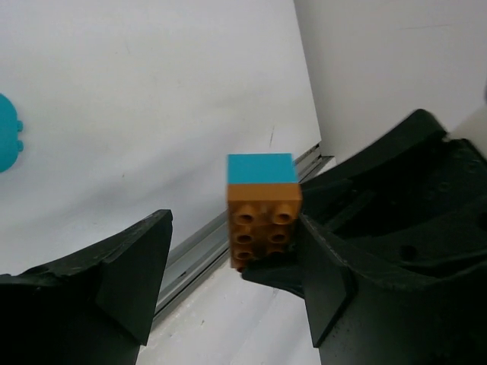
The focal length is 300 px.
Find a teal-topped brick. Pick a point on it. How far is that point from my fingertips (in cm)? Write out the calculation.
Where the fingertips would meet: at (231, 218), depth: about 14.9 cm
Teal-topped brick: at (266, 167), depth: about 13.8 cm
Forward = object depth - fingertip depth = 13.8 - 14.9 = -1.1 cm
Right of the fingertips: about 1.7 cm
Down from the fingertips: about -2.5 cm
Straight-line distance = sqrt(forward^2 + right^2 + down^2) = sqrt((-1.1)^2 + 1.7^2 + (-2.5)^2) = 3.2 cm
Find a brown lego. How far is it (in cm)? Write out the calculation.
Position in the image: (262, 209)
Edges: (229, 227), (293, 226)
Apparent span = sqrt((293 - 229)^2 + (227 - 226)^2) = 64 px
Actual span: about 3.0 cm
Depth = focal length * actual span / apparent span = 300 * 3.0 / 64 = 14.1 cm
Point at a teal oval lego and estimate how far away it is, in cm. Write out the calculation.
Position in the image: (11, 146)
Edges: (11, 103), (11, 165)
Apparent span = 165 - 103 = 62 px
Actual span: about 4.7 cm
Depth = focal length * actual span / apparent span = 300 * 4.7 / 62 = 22.7 cm
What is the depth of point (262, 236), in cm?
14.4
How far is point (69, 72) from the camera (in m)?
0.286
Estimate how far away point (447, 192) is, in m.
0.149
